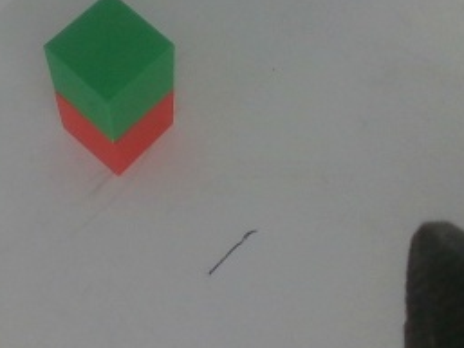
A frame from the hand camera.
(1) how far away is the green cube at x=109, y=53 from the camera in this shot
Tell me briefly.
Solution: The green cube at x=109, y=53 sits 42.7 centimetres from the camera.
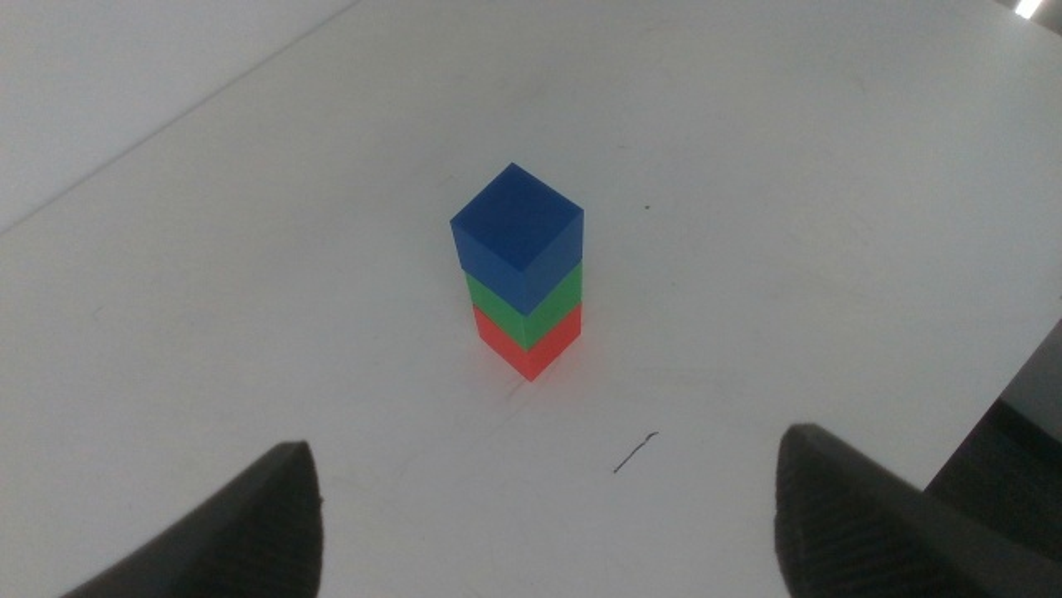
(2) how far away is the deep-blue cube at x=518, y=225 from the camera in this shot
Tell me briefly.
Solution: The deep-blue cube at x=518, y=225 sits 38.8 centimetres from the camera.
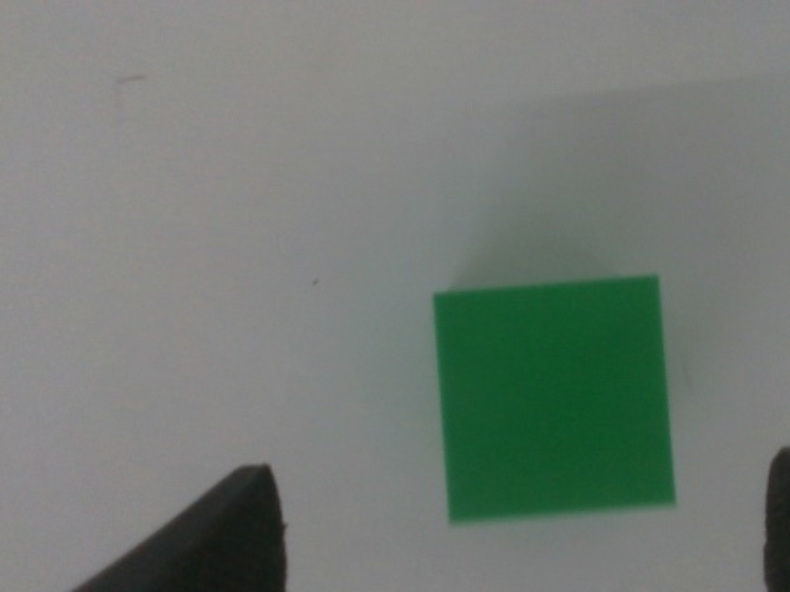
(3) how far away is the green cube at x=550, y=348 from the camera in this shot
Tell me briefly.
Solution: The green cube at x=550, y=348 sits 17.0 centimetres from the camera.
